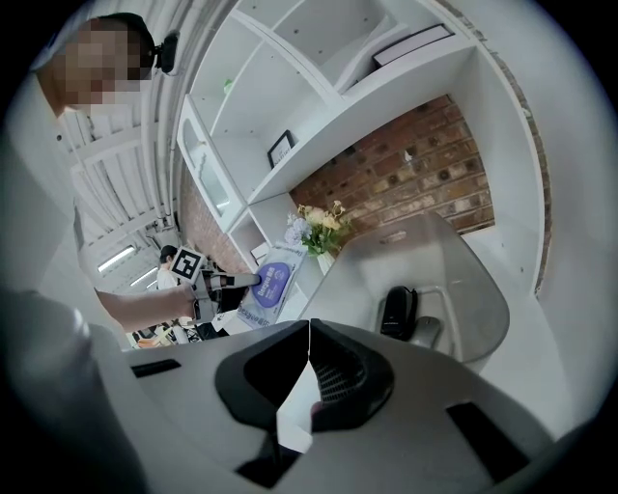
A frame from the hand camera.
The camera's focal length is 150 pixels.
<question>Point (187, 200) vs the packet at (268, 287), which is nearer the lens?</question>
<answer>the packet at (268, 287)</answer>
